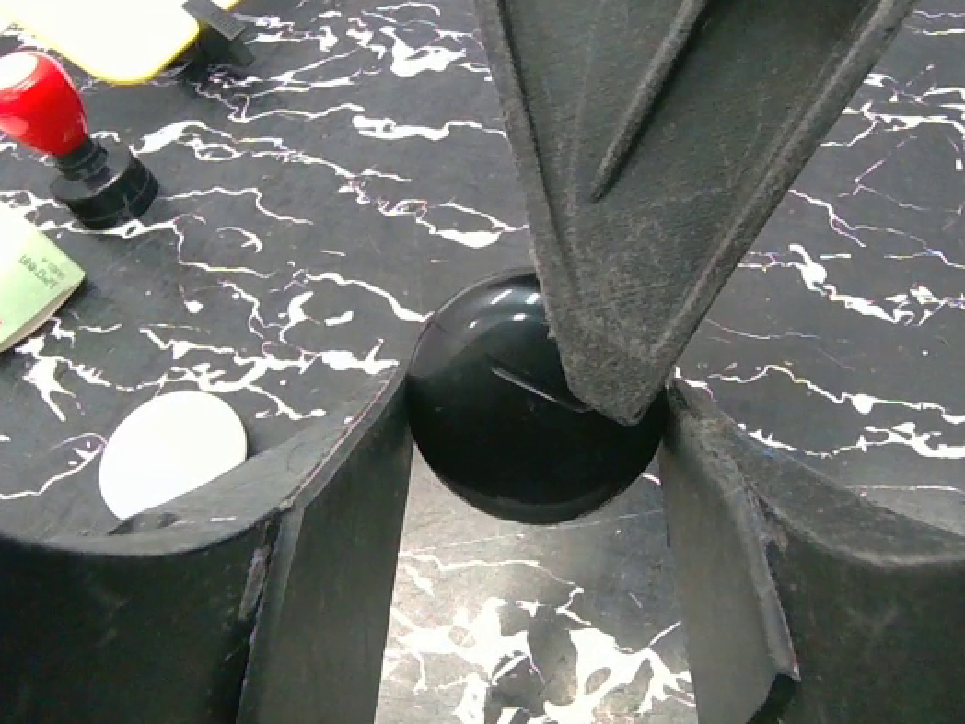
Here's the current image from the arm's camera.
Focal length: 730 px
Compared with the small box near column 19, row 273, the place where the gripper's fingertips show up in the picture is lower.
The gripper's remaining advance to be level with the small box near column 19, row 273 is 4.5 inches.
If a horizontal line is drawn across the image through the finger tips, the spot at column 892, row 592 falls below it.
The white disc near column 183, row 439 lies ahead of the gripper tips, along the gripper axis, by 1.7 inches.
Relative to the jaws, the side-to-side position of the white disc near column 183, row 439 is 5.0 inches left.
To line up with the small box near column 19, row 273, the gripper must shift left.
